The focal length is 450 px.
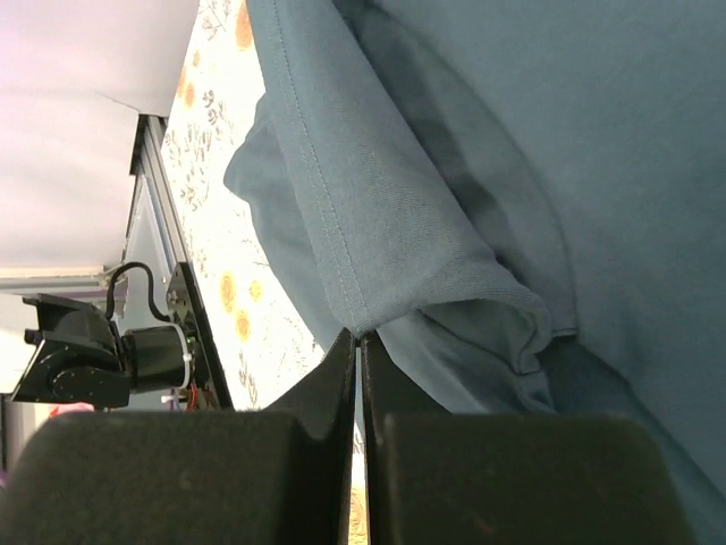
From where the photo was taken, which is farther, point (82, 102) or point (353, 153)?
point (82, 102)

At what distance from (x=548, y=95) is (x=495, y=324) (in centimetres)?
8.3

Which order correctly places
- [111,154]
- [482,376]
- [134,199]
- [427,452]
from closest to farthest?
[427,452] < [482,376] < [111,154] < [134,199]

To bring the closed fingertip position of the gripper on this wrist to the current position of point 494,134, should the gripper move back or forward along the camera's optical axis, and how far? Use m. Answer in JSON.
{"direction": "forward", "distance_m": 0.027}

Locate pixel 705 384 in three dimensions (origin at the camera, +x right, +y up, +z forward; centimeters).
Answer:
(9.6, -3.0, 12.3)

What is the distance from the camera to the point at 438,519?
0.03m

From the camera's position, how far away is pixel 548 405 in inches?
5.80

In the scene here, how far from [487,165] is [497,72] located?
1.42 inches

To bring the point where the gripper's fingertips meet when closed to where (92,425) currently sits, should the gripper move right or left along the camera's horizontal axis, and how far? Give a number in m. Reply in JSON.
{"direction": "left", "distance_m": 0.019}

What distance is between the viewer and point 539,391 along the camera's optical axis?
0.15 metres

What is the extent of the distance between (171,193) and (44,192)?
0.727ft

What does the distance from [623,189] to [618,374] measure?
5.8cm

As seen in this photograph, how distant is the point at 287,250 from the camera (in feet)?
0.85

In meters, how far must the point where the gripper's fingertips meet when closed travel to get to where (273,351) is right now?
0.19

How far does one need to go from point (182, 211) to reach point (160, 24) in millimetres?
226

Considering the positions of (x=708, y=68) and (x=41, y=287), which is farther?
(x=41, y=287)

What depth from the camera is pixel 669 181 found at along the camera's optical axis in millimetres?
128

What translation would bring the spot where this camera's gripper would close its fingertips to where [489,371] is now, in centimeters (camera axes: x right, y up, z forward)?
(4.6, -1.4, 0.8)

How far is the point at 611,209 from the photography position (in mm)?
140

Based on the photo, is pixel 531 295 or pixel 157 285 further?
pixel 157 285

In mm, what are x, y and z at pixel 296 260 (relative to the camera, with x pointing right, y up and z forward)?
(-38, 10, 252)

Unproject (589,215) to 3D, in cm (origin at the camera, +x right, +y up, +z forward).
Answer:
(7.4, 2.1, 14.6)

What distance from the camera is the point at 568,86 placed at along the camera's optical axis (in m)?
0.15

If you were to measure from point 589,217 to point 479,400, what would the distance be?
7.2cm

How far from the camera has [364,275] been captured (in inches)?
5.43

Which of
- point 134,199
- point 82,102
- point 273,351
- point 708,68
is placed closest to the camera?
point 708,68

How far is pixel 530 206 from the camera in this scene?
6.31 inches
